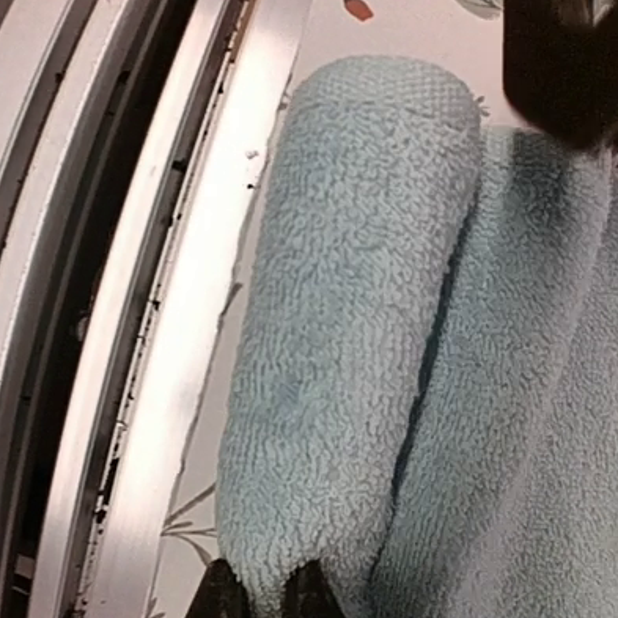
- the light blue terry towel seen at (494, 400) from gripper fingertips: 2.3in
